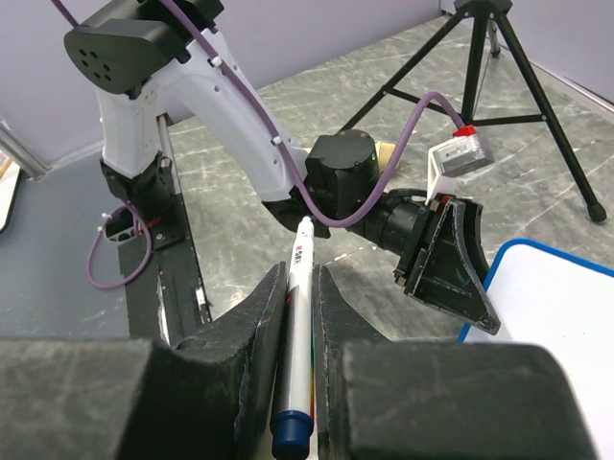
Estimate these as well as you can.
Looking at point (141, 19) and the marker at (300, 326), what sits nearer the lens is the marker at (300, 326).
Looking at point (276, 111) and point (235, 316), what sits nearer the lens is point (235, 316).
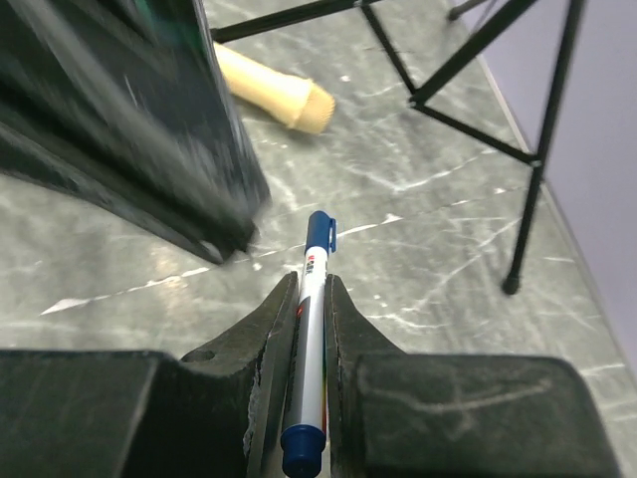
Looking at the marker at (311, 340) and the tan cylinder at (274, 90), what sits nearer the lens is the marker.
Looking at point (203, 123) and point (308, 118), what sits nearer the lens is point (203, 123).
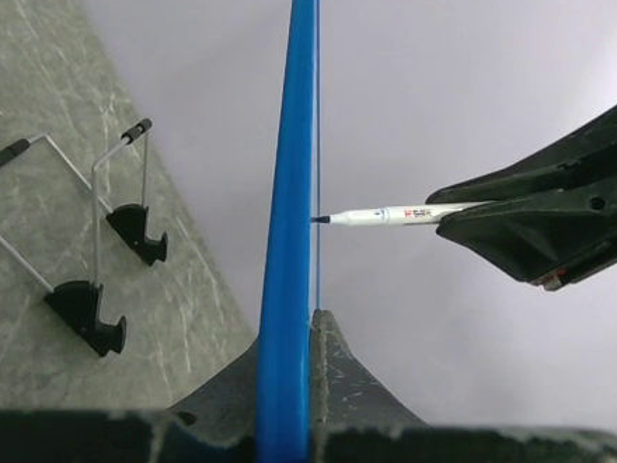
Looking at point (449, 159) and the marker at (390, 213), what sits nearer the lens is the marker at (390, 213).
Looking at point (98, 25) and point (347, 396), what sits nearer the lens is point (347, 396).
